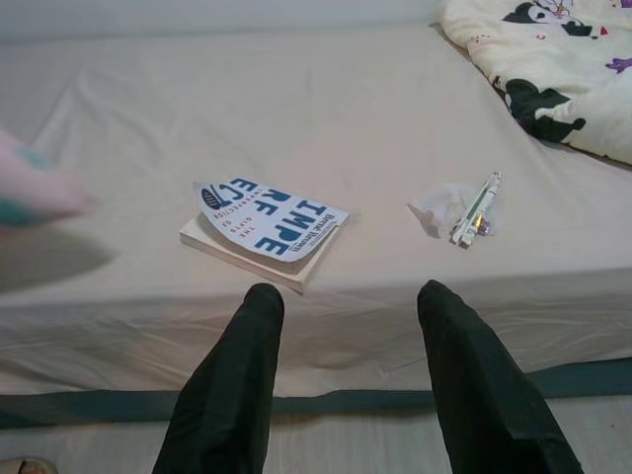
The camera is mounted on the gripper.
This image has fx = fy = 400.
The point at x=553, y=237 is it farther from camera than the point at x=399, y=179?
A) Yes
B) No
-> B)
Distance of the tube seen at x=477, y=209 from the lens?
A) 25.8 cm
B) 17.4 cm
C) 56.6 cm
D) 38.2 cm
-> C)
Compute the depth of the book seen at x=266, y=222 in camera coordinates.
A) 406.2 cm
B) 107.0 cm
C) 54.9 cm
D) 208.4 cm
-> C)
